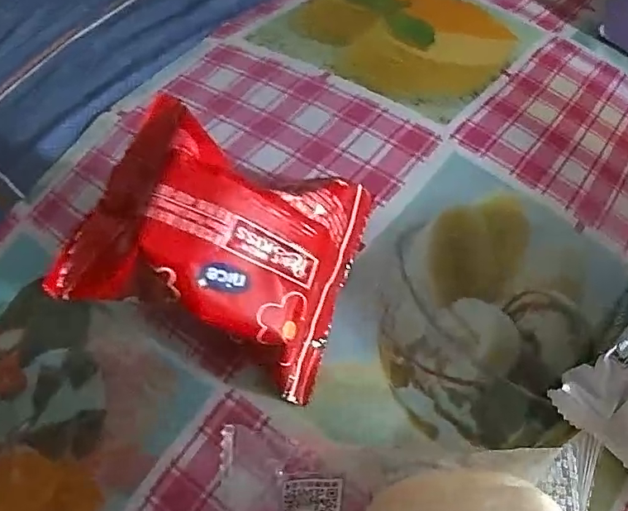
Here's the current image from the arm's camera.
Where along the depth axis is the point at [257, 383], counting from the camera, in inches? Around 5.9 inches
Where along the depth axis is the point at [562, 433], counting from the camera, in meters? Around 0.135 meters
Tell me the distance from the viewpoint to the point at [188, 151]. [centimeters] Around 13.7 centimeters
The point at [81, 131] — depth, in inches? Around 8.5 inches
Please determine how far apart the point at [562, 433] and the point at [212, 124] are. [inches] Around 6.9 inches
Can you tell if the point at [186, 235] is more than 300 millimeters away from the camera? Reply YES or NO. NO
